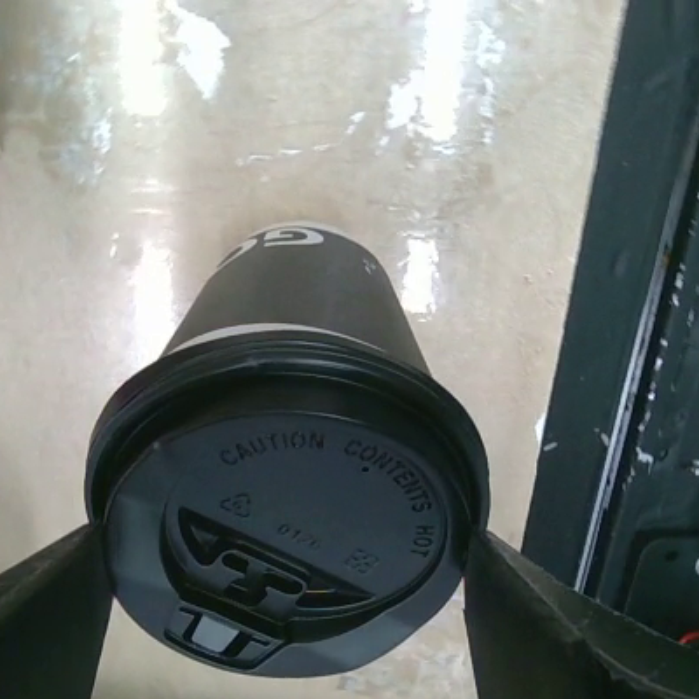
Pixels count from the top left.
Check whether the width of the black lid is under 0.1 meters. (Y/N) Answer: Y
